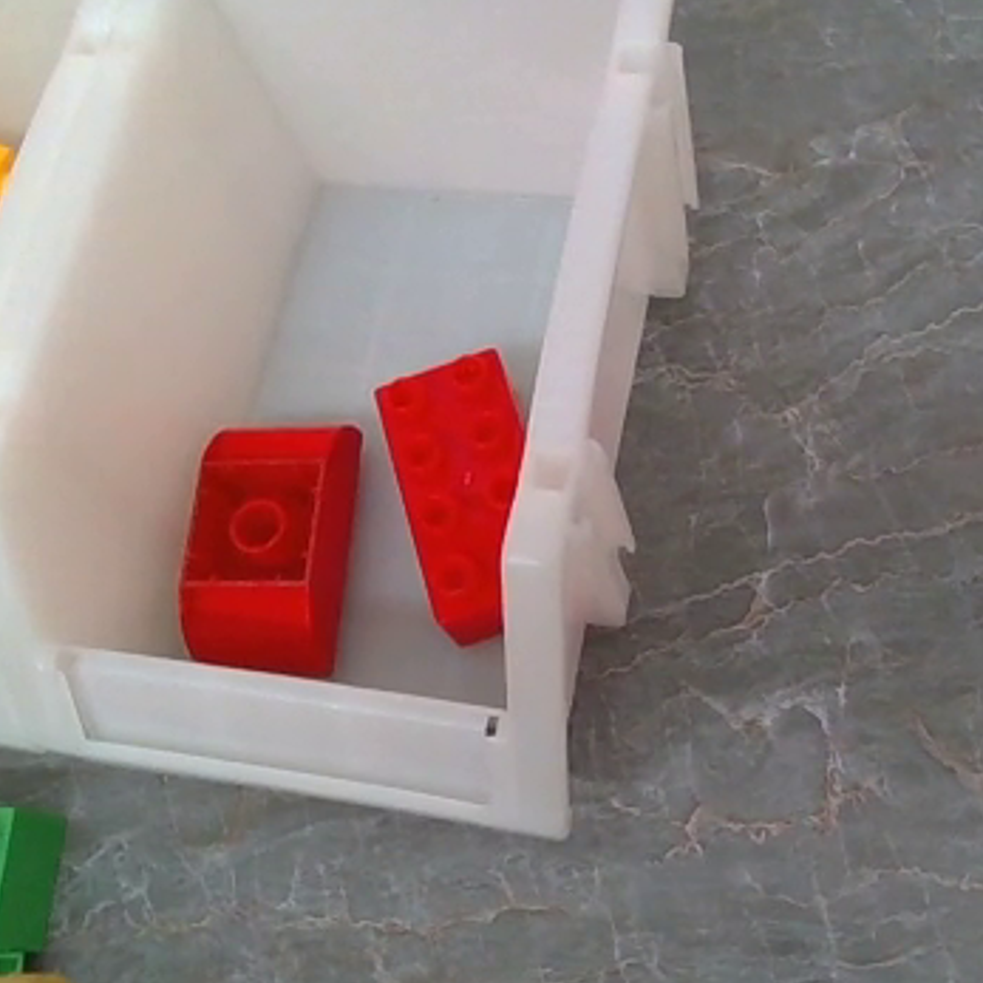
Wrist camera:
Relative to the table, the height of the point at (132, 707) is 4 cm.
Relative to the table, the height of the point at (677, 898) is 0 cm.
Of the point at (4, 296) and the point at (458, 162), the point at (4, 296) is higher.
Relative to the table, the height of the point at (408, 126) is 3 cm.
